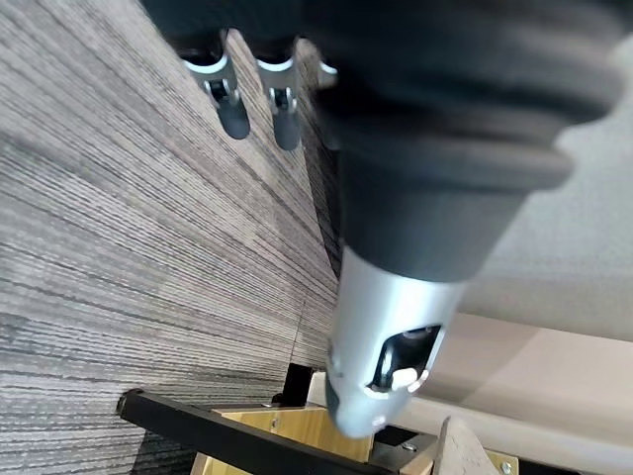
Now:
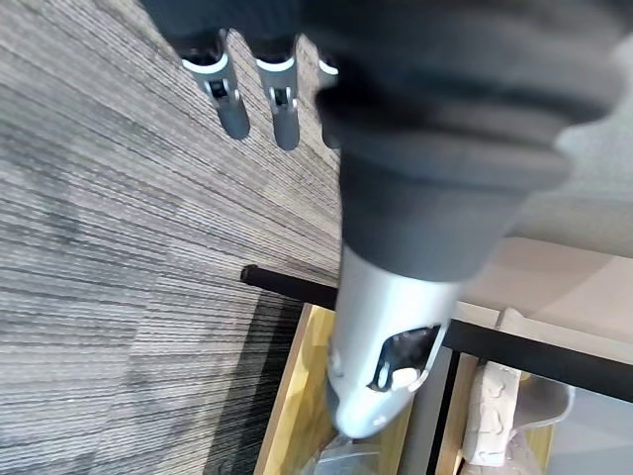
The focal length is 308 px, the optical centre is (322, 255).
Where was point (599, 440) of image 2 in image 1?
out of view
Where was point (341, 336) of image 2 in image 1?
on the gripper
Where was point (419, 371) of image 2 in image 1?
on the gripper
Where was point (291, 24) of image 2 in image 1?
on the gripper
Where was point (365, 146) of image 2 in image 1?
on the gripper
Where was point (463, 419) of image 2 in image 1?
out of view
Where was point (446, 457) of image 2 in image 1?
out of view
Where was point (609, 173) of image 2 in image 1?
[526, 259]
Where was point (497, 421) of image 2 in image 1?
out of view
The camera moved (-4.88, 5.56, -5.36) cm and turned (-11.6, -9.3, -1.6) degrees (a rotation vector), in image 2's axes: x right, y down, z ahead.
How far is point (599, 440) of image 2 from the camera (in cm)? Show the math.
Same point in image 1: out of view, so can't triangulate
Depth by eye ≈ 43.2 cm
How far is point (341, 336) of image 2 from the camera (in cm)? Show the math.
Same point in image 1: it moves with the camera, so can't triangulate
Depth by eye ≈ 9.4 cm
